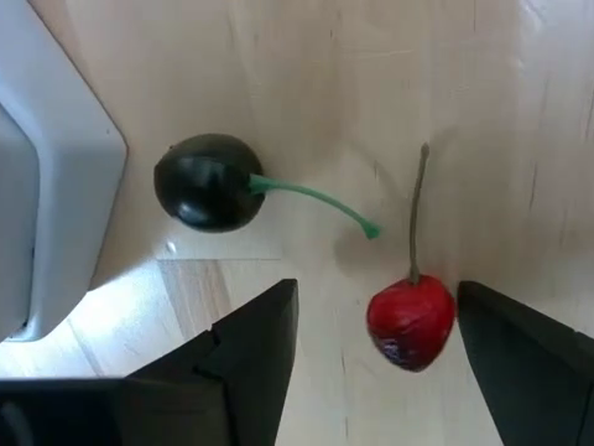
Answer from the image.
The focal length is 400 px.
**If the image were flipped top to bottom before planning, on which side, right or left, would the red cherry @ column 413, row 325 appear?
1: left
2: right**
2

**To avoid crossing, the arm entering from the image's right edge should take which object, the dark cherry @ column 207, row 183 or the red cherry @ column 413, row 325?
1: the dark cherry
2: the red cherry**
2

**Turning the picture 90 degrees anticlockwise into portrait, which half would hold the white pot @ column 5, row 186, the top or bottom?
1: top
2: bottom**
2

